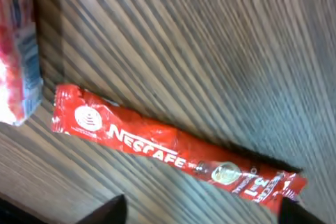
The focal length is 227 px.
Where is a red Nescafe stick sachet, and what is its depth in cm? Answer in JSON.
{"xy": [177, 150], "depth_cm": 13.4}
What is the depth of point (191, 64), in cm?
10.9
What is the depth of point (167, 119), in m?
0.131
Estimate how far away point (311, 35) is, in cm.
9.6
